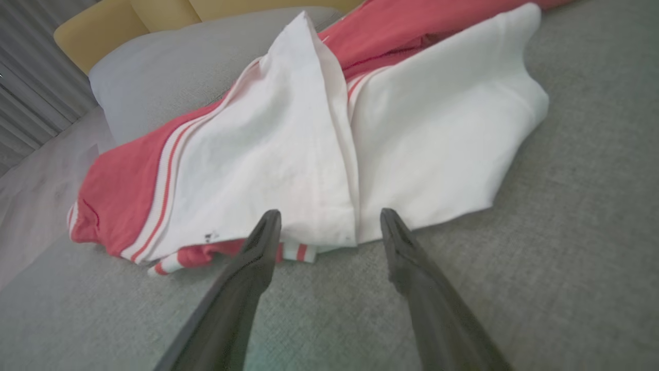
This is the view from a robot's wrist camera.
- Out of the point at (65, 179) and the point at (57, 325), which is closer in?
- The point at (57, 325).
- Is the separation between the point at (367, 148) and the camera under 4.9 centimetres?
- Nope.
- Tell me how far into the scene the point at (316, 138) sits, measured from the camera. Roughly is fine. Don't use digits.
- Twelve centimetres.
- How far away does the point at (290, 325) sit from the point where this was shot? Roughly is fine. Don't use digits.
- Nine centimetres.
